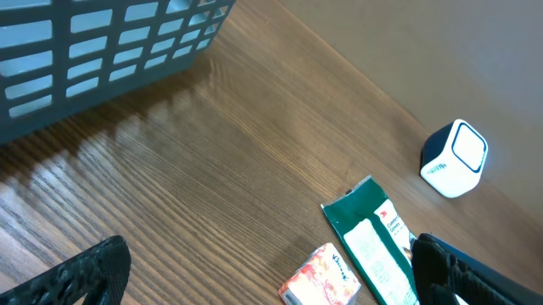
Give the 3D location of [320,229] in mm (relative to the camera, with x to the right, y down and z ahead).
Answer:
(57, 91, 328)

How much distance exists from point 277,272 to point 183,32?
0.263 meters

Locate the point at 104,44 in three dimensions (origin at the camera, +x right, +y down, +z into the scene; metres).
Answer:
(-0.130, -0.085, 0.212)

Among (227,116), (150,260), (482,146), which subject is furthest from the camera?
(482,146)

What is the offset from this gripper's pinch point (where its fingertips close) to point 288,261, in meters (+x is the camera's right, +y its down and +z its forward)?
(0.018, 0.079, 0.191)

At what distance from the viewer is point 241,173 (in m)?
0.314

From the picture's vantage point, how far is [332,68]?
0.559 m

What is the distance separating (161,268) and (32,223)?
0.098 meters

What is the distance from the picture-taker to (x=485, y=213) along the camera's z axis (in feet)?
1.861

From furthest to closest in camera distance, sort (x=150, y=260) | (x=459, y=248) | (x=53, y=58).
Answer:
1. (x=459, y=248)
2. (x=150, y=260)
3. (x=53, y=58)

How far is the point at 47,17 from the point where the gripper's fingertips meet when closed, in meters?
0.186

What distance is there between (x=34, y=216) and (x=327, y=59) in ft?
1.723

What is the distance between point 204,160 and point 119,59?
0.123 m

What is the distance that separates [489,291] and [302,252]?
0.249 meters

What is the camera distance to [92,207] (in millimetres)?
224

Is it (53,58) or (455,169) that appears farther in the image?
(455,169)

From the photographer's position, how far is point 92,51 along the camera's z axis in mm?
208

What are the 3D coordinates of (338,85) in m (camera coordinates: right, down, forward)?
(0.129, -0.133, 0.537)

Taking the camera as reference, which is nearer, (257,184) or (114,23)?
(114,23)

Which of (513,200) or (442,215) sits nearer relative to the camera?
(442,215)

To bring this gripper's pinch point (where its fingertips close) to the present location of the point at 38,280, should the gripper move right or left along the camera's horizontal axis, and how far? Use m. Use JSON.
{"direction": "left", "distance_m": 0.053}

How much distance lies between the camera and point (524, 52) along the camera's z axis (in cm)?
48.5

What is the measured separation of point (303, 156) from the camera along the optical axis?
380 mm

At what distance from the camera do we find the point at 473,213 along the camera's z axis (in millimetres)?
542

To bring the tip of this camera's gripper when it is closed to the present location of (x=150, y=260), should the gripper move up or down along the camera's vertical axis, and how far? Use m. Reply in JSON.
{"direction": "down", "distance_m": 0.054}

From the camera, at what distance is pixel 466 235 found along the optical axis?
48.6 centimetres

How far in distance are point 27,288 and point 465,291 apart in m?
0.103
